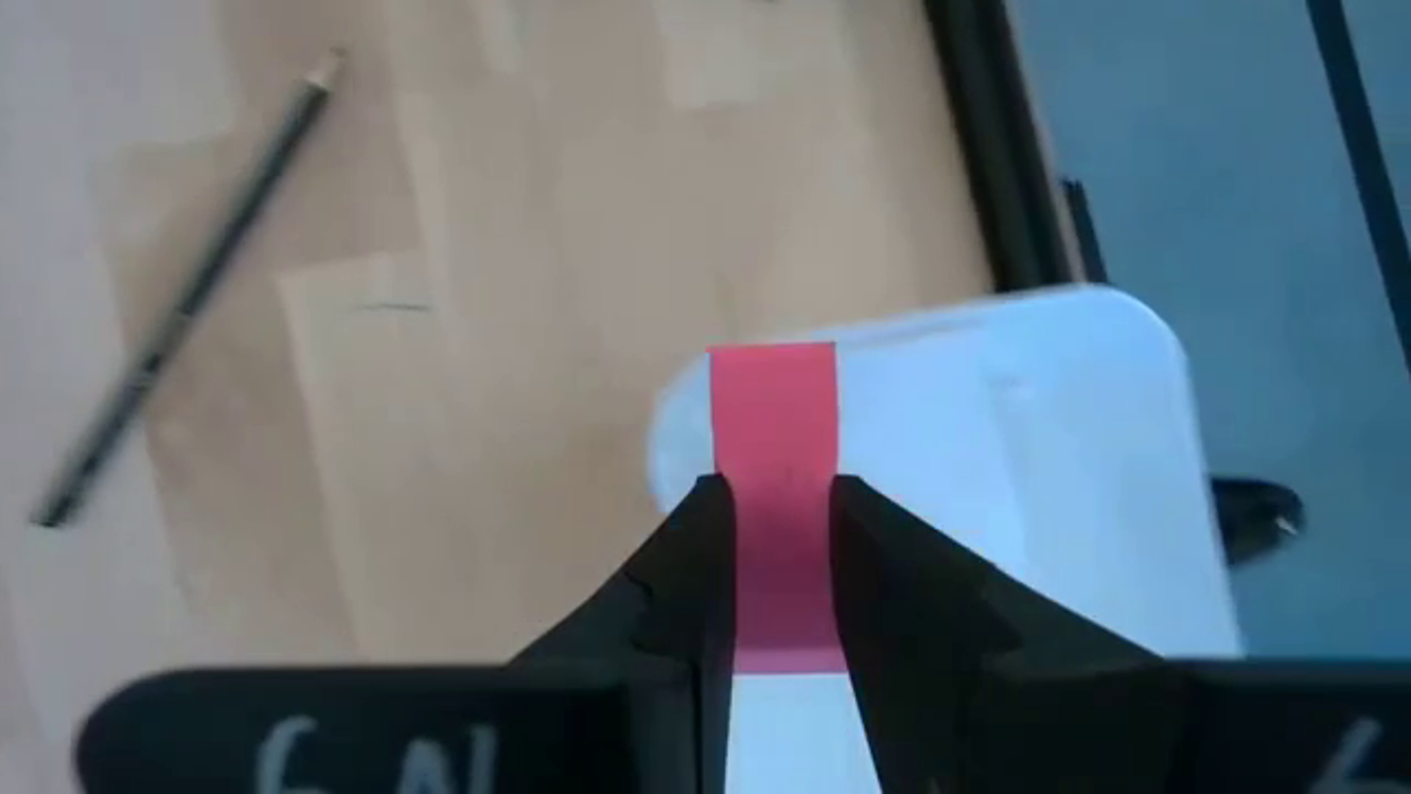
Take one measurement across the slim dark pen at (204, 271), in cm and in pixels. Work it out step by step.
True size: about 17.1 cm
Edges: (47, 525), (342, 51)
Size in the image = sqrt((342 - 47)^2 + (525 - 51)^2) = 558 px
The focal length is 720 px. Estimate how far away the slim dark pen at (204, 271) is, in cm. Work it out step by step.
Distance = focal length * true size / size in the image = 720 * 17.1 / 558 = 22.1 cm
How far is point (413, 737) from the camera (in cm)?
3.6
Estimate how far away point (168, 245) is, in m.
0.220
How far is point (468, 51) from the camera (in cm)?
23.8
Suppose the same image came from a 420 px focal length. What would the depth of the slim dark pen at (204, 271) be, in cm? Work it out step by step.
Distance = focal length * true size / size in the image = 420 * 17.1 / 558 = 12.9 cm
